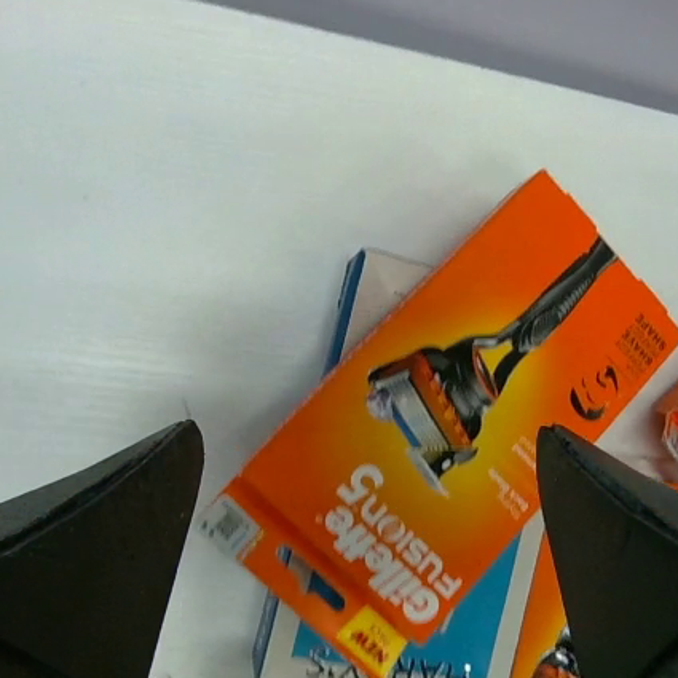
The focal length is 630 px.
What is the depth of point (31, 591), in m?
0.079
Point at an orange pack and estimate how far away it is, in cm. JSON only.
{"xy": [398, 484], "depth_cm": 24.3}
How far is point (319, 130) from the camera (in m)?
0.296
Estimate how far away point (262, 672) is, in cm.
25.2
